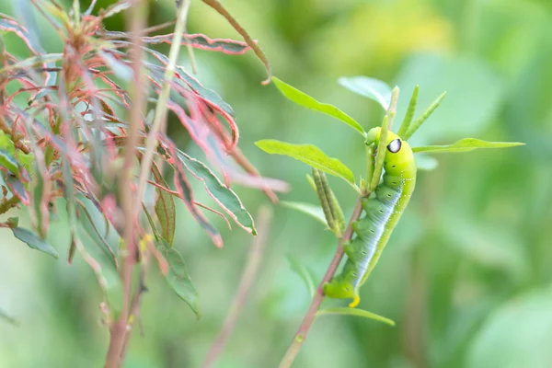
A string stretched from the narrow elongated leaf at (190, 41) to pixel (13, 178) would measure 3 inches.
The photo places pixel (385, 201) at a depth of 16 inches.
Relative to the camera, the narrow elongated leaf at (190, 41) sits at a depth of 14 inches.
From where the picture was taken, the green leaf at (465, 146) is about 14 inches away.
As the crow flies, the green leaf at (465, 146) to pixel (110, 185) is 5 inches.
